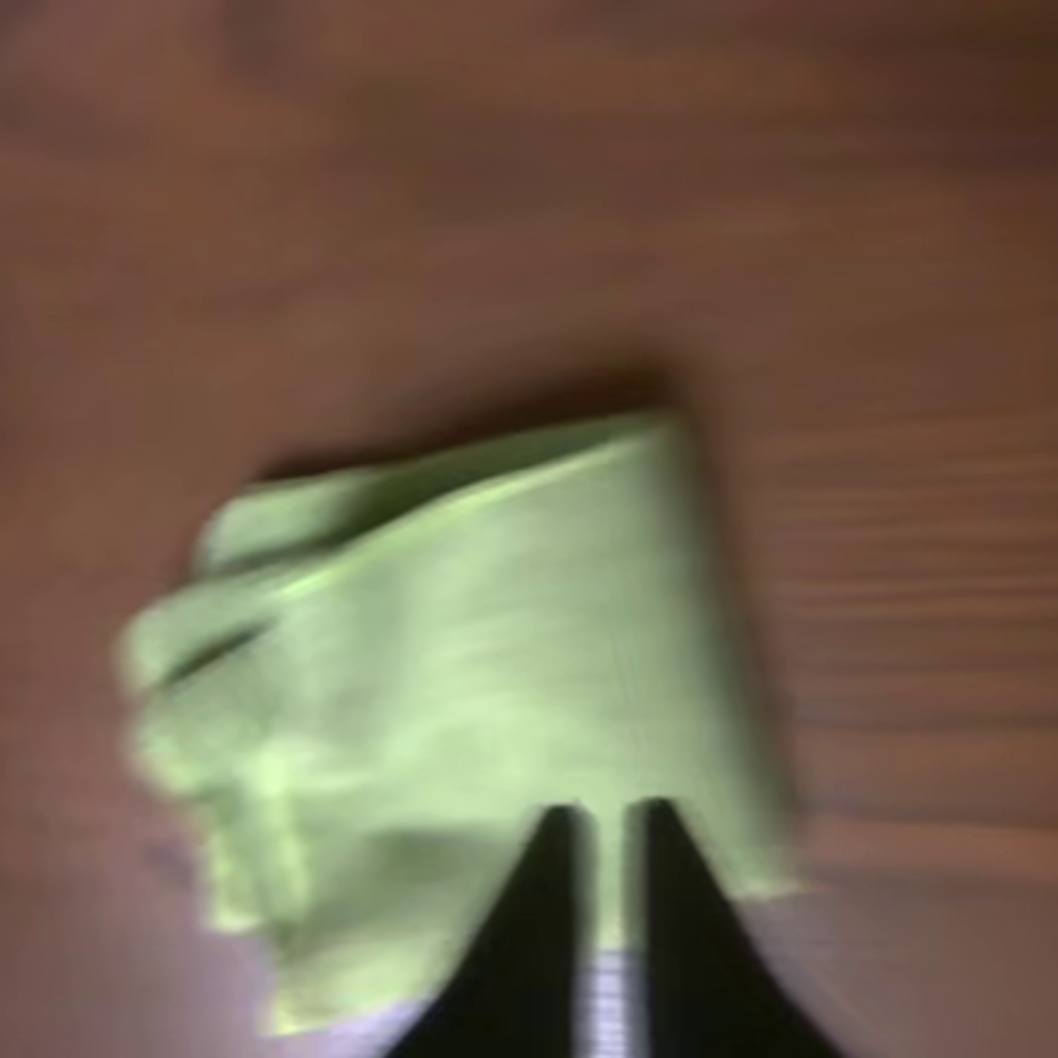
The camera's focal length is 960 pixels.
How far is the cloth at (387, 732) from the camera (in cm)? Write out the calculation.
True size ≈ 17.4 cm
Edge pixels: (167, 794), (738, 634)
Apparent size = sqrt((738 - 167)^2 + (794 - 634)^2) = 593 px
Distance = focal length * true size / apparent size = 960 * 17.4 / 593 = 28.2 cm
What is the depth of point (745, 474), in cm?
25.2
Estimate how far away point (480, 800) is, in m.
0.270
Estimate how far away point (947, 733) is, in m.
0.253
